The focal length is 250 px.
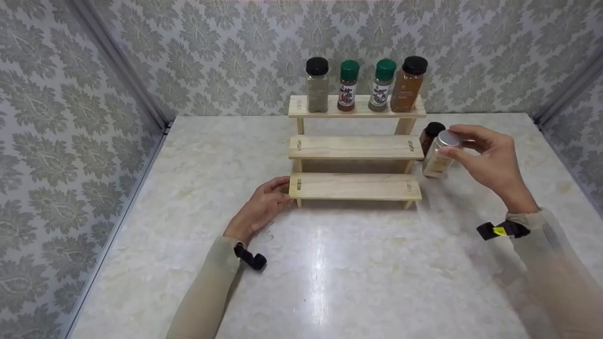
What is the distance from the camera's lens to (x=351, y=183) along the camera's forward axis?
1.870ft

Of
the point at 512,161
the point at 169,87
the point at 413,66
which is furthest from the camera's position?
the point at 169,87

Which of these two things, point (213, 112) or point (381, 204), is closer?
point (381, 204)

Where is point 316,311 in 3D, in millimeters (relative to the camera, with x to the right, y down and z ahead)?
(20, 269, 470)

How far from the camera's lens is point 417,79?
47.2cm

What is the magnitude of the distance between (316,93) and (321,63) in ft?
0.180

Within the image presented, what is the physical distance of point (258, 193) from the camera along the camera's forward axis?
0.561 meters

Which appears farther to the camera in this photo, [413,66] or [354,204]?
[354,204]

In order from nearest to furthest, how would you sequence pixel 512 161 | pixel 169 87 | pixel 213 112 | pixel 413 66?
pixel 512 161 → pixel 413 66 → pixel 169 87 → pixel 213 112

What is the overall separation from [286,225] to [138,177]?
0.483 m

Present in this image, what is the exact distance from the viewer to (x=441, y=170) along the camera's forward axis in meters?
0.508

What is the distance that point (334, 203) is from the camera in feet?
1.967

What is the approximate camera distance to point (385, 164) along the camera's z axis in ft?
2.156

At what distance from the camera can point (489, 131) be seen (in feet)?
1.374

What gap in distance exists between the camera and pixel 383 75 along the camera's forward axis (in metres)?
0.473

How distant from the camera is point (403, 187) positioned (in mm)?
561

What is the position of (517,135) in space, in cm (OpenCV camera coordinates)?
(59.5, -9.4, 69.9)

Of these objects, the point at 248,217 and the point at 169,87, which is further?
the point at 169,87

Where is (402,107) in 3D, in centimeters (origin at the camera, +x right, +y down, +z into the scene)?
(20.3, -12.9, 52.1)

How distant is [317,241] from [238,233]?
17.1 cm

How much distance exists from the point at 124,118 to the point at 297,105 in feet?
1.625

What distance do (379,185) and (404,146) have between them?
0.337 ft

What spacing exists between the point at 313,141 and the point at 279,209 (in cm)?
17.7
